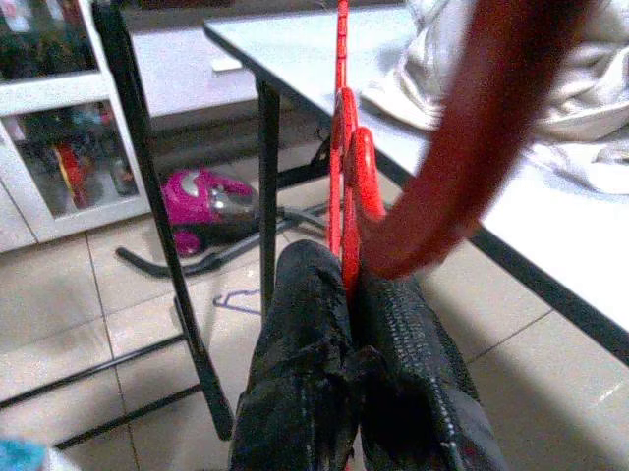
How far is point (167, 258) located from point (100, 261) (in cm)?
47.4

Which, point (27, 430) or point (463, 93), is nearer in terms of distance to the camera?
point (463, 93)

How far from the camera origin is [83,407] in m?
0.822

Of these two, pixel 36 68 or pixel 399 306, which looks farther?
pixel 36 68

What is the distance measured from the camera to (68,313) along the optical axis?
965 millimetres

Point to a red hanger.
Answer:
(344, 147)

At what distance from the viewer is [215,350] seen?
93.3 centimetres

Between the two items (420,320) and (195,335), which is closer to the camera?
(420,320)

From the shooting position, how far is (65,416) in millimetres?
811

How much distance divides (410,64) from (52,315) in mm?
1017

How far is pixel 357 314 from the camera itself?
72 millimetres

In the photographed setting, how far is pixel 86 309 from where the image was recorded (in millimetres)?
975

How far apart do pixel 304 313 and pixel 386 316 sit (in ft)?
0.044

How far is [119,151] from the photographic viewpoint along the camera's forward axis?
3.952 ft

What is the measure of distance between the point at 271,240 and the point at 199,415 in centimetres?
40.2

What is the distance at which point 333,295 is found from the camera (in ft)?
0.225

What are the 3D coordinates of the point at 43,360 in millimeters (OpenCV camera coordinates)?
(-607, 294, 884)

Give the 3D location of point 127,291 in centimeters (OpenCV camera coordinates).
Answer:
(-48.3, 16.1, 101.8)
